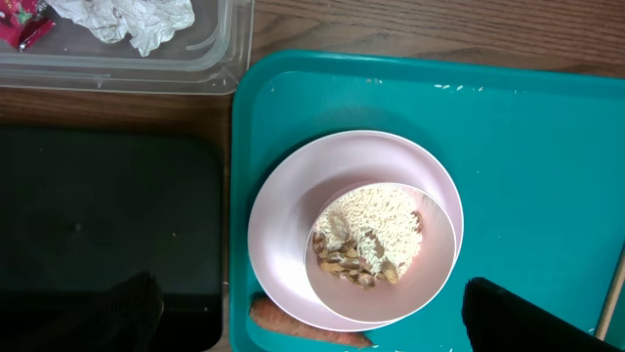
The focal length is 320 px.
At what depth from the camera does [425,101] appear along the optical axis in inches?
10.55

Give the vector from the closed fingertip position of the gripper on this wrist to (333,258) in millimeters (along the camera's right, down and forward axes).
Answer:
(17, 34, 168)

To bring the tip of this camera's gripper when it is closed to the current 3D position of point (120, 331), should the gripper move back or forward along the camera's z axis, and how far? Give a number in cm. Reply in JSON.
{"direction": "back", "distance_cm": 1.8}

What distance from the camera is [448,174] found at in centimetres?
26.1

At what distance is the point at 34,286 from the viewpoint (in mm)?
283

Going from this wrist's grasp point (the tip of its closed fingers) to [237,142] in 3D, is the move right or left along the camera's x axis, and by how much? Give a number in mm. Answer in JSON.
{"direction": "left", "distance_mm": 60}

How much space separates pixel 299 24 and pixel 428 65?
4.21 inches

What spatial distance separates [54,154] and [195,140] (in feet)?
0.378

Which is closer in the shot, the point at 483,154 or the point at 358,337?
the point at 483,154

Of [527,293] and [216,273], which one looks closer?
[216,273]

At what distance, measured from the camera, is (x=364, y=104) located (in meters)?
0.265

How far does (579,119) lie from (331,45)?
0.762 ft

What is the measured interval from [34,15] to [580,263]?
512 mm

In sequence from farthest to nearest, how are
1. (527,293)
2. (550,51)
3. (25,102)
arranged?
(527,293) → (550,51) → (25,102)

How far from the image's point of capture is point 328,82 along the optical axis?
0.259m

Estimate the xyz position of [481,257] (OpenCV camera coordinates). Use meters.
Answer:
(0.165, 0.079, 0.309)

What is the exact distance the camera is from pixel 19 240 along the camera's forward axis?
10.70 inches

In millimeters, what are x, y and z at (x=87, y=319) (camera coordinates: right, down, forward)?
(-47, 30, 65)

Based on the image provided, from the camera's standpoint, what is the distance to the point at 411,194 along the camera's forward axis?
0.884ft

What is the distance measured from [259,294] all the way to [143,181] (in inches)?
5.70

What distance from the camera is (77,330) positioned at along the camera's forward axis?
6.3 centimetres

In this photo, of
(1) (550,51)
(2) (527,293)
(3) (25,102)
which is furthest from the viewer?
(2) (527,293)

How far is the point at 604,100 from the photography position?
27.8 cm

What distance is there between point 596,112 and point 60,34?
44.8cm

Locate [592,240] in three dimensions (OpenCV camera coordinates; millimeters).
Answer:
(278, 62, 313)

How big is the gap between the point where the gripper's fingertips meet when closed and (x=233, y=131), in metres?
0.182

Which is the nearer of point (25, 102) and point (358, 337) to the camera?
point (25, 102)
